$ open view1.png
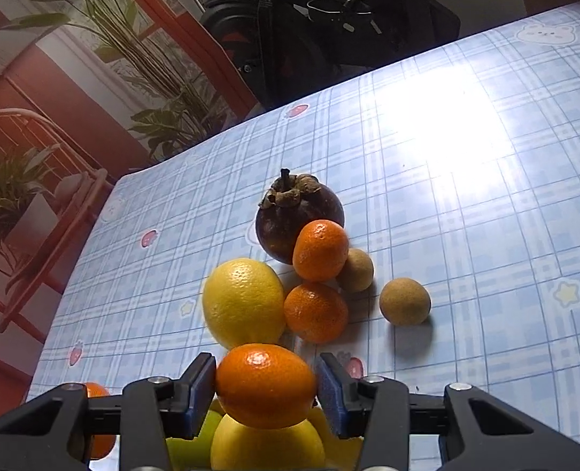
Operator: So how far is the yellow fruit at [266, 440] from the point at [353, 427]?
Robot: 3.0 in
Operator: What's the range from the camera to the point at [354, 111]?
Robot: 15.5 in
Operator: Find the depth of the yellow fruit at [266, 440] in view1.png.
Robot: 5.9 in
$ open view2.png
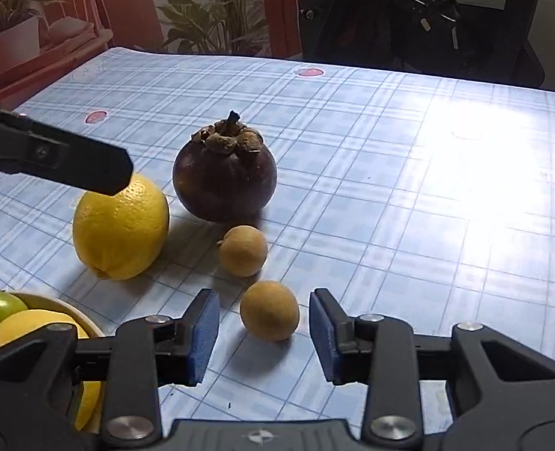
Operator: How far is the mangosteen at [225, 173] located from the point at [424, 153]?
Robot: 6.1 in
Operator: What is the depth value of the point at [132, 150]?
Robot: 14.3 in
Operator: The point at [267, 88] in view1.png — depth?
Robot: 47.9 in
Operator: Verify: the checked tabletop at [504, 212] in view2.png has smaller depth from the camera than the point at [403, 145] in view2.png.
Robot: yes
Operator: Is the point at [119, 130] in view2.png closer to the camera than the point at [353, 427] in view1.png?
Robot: no
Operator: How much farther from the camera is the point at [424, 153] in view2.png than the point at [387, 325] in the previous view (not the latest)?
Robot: 3.3 in
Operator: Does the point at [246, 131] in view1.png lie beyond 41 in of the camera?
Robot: no
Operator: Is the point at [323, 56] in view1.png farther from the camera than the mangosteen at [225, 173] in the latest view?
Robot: yes
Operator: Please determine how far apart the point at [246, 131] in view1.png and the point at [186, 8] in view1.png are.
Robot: 30.6 in
